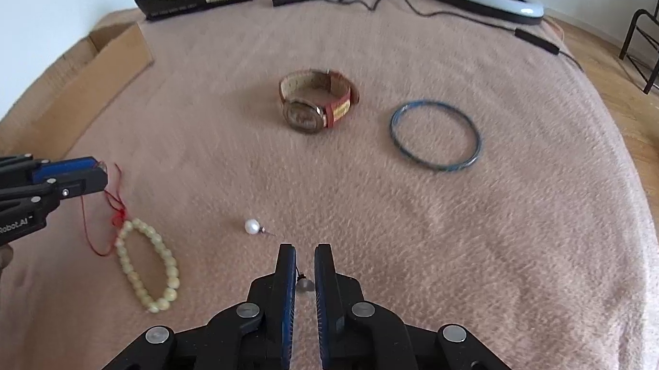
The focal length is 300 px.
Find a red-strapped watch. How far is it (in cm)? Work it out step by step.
Location: (306, 116)
Opposite edges: (283, 106), (358, 93)
Size in pixels = √((358 − 283)² + (106 − 93)²) = 76 px
True size ≈ 5.8 cm
Depth = focal length × true size ÷ size in pixels = 300 × 5.8 ÷ 76 = 22.9 cm
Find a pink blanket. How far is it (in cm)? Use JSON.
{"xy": [535, 248], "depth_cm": 13.6}
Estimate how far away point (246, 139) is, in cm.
21.9
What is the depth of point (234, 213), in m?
0.182
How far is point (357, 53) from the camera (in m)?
0.275
